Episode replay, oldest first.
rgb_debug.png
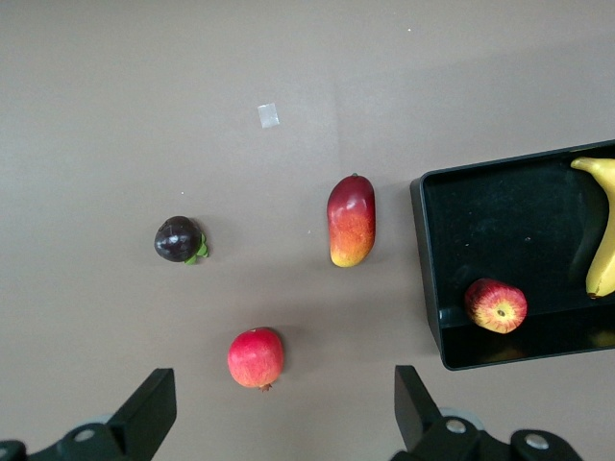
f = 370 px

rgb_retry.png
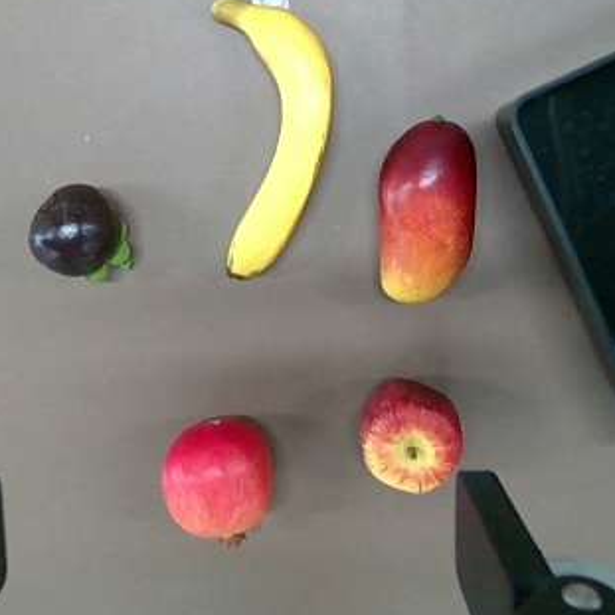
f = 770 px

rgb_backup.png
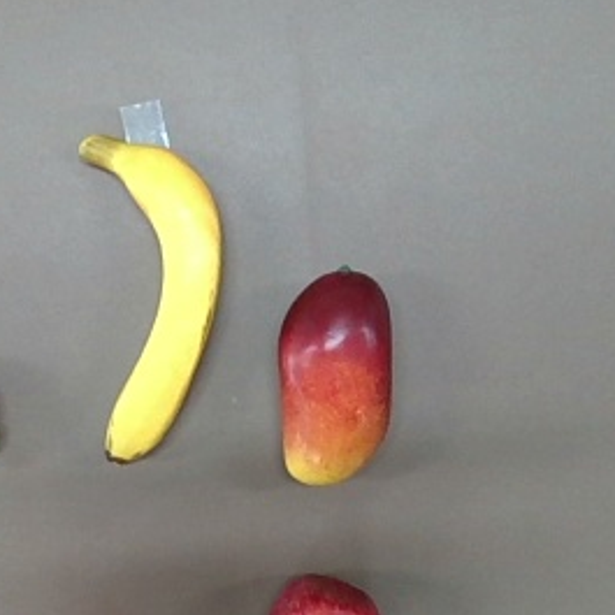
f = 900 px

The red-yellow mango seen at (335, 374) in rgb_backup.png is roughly 0.061 m across.
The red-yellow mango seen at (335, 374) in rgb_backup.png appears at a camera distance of 0.481 m.
